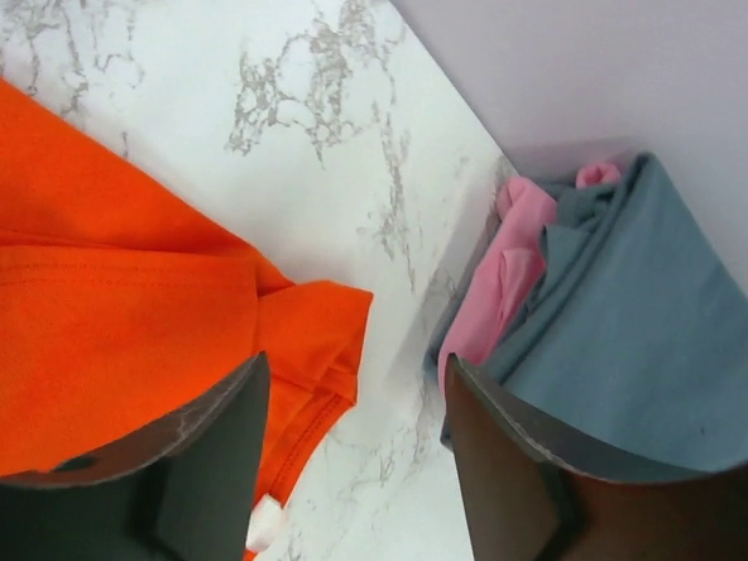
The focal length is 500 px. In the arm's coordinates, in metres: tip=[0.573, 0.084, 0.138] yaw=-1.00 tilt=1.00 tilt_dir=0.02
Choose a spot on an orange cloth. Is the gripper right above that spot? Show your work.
Orange cloth: at (109, 303)
Going straight down, the gripper lands at: (224, 335)
Error right in the image ~ -0.045 m
Error up in the image ~ 0.016 m
Image right, in the arm's axes = (cos(yaw), sin(yaw)) = (cos(-1.00), sin(-1.00)) = (0.540, -0.841)
Image up, in the arm's axes = (-sin(yaw), cos(yaw)) = (0.841, 0.540)
Move = error right * image right + error up * image up = -0.045 * (0.540, -0.841) + 0.016 * (0.841, 0.540) = (-0.011, 0.046) m
Target = tip + move = (0.573, 0.084) + (-0.011, 0.046) = (0.562, 0.130) m
Distance to move = sqrt((-0.011)**2 + 0.046**2) = 0.047 m
Lined up (within 0.02 m)? 0.047 >= 0.02, so no
